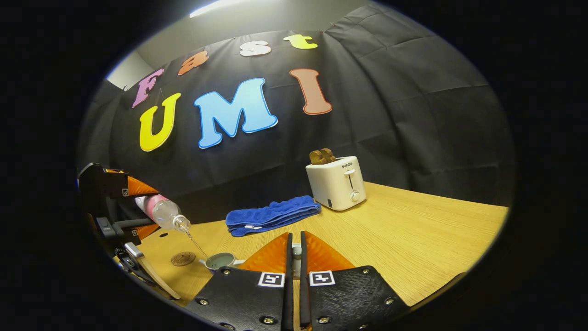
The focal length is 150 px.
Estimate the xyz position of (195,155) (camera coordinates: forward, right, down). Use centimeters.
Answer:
(56.5, -46.1, -7.8)

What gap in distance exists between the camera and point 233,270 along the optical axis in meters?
0.063

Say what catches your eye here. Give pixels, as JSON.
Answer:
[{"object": "teapot lid", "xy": [296, 250]}]

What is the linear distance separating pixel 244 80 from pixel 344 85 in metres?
0.562

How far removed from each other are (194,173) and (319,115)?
67.7 centimetres

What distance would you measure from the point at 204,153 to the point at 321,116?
0.598m

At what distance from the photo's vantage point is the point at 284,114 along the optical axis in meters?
0.641

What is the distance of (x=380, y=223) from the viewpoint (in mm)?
270

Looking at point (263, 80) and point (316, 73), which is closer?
point (263, 80)

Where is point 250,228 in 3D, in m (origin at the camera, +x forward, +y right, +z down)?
(0.414, -0.141, 0.209)

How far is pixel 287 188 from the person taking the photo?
0.647m

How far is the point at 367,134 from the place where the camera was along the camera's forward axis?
65.9cm

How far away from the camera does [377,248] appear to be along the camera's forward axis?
19.4cm

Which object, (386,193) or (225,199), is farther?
(225,199)

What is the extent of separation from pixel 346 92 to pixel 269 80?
1.401 feet

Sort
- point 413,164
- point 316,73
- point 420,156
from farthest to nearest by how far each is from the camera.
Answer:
point 316,73
point 413,164
point 420,156

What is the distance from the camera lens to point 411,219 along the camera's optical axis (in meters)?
0.225

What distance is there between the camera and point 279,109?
63.6 centimetres
